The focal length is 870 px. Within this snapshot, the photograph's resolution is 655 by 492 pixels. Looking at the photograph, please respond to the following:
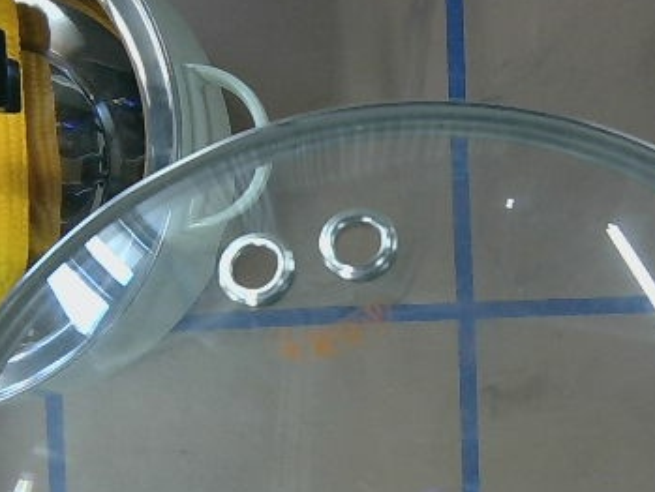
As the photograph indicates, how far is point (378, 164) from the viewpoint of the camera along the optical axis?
22.2cm

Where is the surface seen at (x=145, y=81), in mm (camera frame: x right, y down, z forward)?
(-78, -70, 381)

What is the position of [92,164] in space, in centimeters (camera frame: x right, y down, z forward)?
(-12.4, -4.3, 46.9)

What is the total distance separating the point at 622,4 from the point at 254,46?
0.210 m

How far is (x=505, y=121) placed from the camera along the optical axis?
208 millimetres

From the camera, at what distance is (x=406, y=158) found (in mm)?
220

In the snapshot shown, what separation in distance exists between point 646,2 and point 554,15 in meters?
0.052

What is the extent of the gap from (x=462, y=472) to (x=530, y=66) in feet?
0.766

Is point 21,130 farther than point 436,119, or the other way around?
point 21,130

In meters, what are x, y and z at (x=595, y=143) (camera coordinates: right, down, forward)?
(0.063, -0.024, 0.204)

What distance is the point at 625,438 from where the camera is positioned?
45.6 centimetres

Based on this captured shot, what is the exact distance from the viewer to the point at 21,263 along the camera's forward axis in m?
0.437

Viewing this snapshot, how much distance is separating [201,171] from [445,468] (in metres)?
0.317

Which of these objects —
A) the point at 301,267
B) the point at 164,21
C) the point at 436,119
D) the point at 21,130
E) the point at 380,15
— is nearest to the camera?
the point at 436,119

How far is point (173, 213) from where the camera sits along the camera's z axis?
218 millimetres

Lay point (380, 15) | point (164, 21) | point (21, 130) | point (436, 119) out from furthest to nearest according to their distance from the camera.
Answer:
point (380, 15) → point (21, 130) → point (164, 21) → point (436, 119)

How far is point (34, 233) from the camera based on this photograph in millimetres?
445

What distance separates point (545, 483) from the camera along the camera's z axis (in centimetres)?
47.3

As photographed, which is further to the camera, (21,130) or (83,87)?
(83,87)

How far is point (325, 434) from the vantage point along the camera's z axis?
40.5cm

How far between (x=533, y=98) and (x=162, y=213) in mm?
331

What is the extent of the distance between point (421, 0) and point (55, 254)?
346 millimetres

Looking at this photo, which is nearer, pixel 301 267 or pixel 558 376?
pixel 301 267
